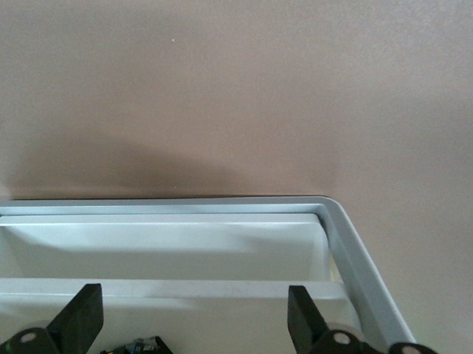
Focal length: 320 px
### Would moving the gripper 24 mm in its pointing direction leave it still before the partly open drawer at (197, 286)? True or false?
False

